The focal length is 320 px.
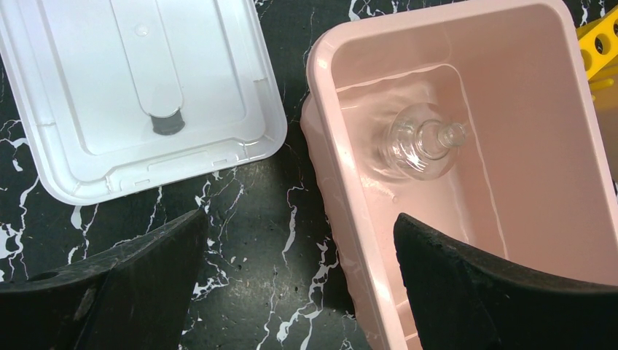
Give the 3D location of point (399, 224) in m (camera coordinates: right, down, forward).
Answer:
(0.043, 0.021, 0.140)

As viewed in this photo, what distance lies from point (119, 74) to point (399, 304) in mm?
369

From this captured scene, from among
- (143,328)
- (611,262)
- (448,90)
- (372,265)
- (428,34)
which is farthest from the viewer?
(448,90)

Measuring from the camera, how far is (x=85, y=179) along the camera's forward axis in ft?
0.911

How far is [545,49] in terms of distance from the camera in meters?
0.245

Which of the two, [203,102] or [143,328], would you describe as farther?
[203,102]

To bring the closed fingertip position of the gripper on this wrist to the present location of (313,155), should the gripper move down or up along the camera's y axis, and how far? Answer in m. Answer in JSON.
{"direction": "up", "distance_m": 0.041}

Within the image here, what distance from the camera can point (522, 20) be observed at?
0.784 feet

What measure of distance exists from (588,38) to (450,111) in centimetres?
14.3

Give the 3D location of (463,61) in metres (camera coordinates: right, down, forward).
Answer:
(0.158, -0.115, 0.309)

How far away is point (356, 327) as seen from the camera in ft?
1.123

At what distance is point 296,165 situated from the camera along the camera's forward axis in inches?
12.98

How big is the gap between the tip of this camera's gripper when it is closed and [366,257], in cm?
6.4

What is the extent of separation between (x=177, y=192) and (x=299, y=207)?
12.1cm

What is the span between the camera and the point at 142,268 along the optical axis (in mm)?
91

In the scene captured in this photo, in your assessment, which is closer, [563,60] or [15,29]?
[563,60]

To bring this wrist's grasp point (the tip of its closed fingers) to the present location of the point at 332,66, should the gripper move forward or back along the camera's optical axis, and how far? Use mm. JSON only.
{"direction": "forward", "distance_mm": 61}

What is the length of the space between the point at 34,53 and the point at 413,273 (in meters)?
0.348

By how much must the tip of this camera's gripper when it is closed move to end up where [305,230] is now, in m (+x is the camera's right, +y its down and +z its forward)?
(0.004, 0.036, 0.182)

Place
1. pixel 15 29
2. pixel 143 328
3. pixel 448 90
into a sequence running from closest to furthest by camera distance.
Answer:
1. pixel 143 328
2. pixel 15 29
3. pixel 448 90

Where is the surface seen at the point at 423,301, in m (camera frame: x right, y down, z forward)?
(0.043, 0.044, 0.111)

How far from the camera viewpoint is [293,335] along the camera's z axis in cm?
32.5

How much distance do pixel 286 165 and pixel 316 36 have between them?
144 mm

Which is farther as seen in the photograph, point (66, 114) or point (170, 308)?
point (66, 114)

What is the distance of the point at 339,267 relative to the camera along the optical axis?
0.339m

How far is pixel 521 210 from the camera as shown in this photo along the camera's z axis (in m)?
0.306

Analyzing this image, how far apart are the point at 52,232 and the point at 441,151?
361 millimetres
